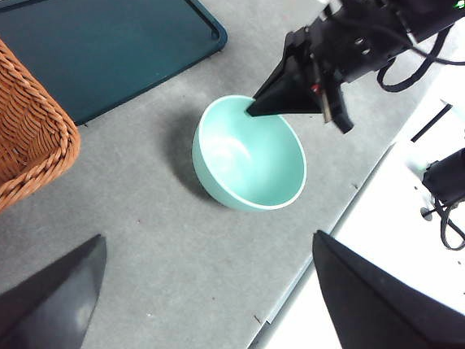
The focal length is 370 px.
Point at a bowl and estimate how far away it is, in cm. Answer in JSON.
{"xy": [249, 154], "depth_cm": 41.5}
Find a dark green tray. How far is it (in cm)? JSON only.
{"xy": [100, 36], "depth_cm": 42.5}
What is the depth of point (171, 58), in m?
0.450
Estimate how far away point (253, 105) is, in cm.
39.0
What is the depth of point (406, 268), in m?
0.437
